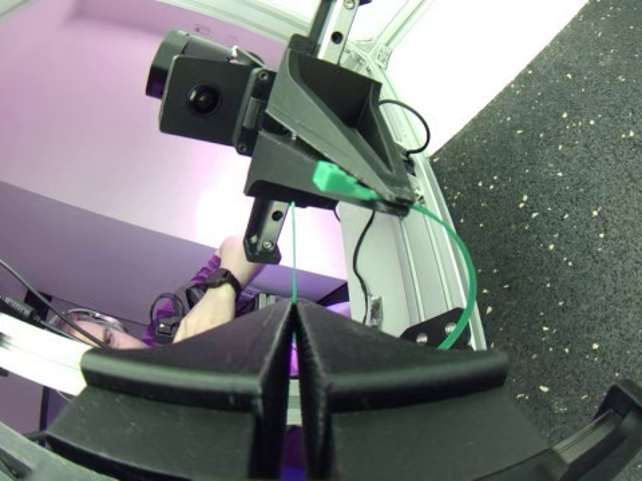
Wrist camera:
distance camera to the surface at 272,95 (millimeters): 117
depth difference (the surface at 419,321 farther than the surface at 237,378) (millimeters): 291
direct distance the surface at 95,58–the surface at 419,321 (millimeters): 2320
